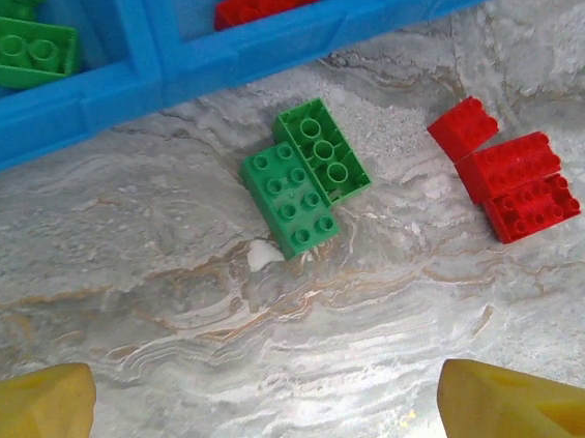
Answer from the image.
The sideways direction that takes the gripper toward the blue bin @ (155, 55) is left.
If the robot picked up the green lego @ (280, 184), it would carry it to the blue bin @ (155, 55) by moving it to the left in the frame.
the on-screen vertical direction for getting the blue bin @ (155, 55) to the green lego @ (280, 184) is down
